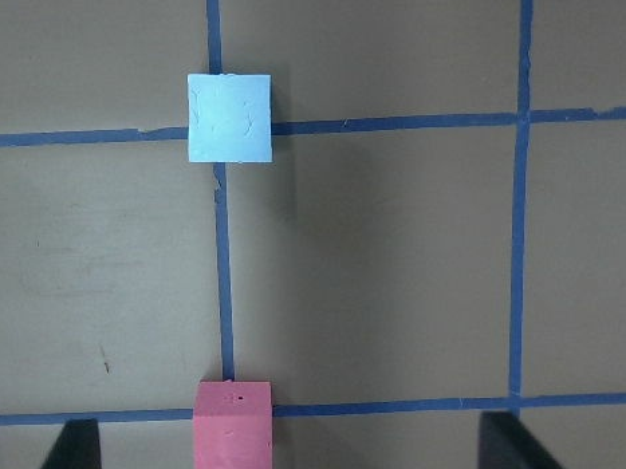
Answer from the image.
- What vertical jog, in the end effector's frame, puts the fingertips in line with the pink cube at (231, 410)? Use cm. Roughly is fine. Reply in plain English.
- The up/down move of the end effector in its own frame that lines it up with the pink cube at (231, 410) is 14 cm down.
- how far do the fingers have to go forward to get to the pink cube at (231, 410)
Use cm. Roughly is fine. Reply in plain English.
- Measured along the approach axis, the fingertips are short of the pink cube at (231, 410) by 32 cm.
